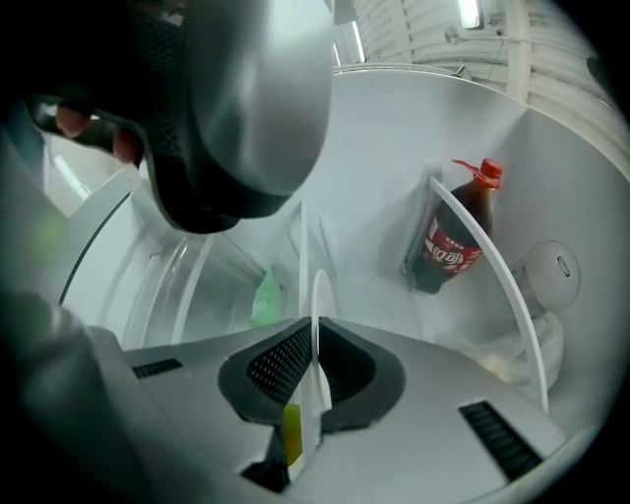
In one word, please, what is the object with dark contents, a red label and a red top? Bottle
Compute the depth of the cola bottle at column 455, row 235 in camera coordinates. 17.0 centimetres
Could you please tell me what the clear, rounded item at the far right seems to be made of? Clear plastic
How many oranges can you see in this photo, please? None
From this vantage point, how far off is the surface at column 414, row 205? 22.9 centimetres
